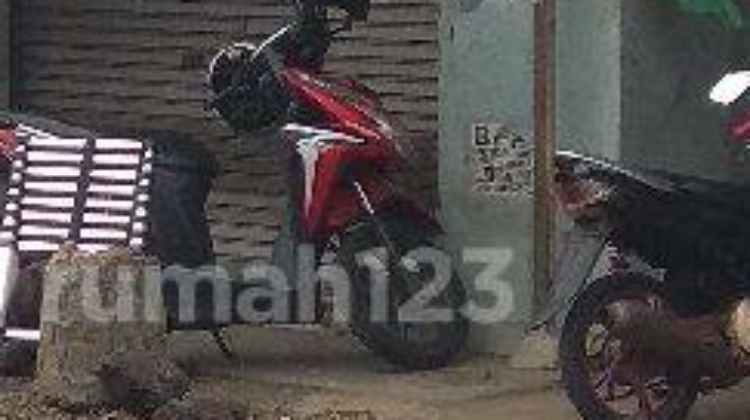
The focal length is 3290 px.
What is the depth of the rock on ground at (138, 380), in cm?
1151.6
